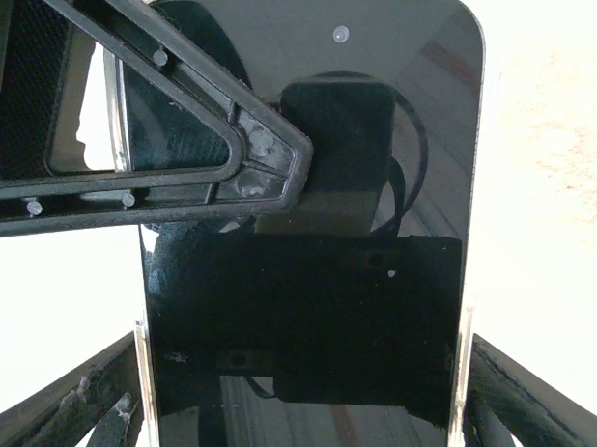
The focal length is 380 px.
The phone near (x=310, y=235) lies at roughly 8cm from the camera.
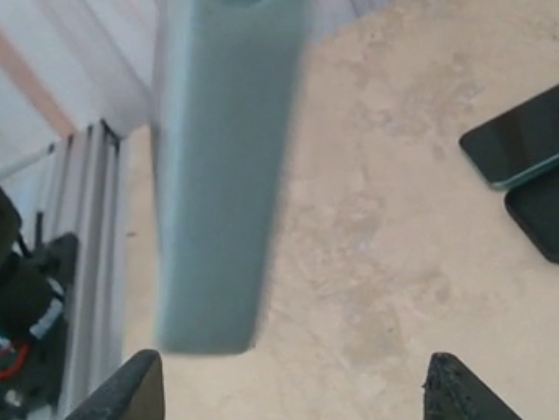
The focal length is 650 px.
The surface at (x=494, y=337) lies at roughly 40cm from the camera.
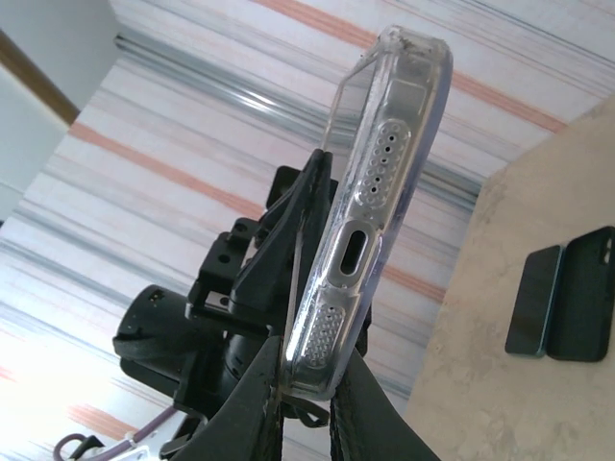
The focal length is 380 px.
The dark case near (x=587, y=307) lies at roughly 40cm from the camera.
